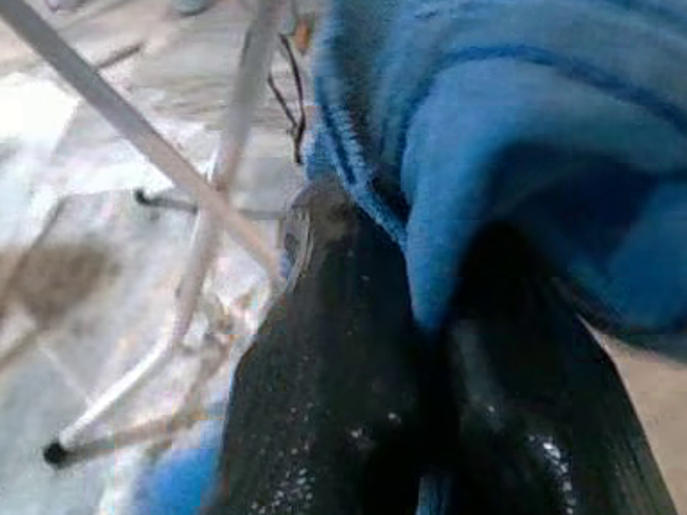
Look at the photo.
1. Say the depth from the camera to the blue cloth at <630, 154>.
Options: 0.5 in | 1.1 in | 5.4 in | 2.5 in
2.5 in
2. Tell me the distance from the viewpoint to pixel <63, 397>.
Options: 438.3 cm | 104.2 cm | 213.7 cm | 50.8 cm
104.2 cm
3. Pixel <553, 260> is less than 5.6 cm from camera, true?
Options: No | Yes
No
